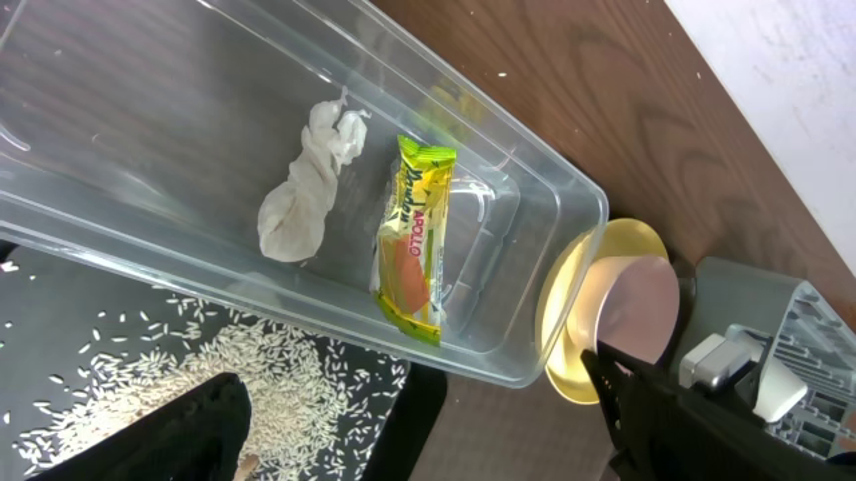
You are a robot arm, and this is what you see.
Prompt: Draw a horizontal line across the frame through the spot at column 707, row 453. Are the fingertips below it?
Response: no

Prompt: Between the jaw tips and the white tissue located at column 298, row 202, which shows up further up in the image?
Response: the white tissue located at column 298, row 202

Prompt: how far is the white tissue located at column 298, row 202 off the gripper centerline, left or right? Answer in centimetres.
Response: left 7.5 cm

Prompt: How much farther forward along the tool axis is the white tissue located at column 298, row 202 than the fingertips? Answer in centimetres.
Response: 16.1 cm

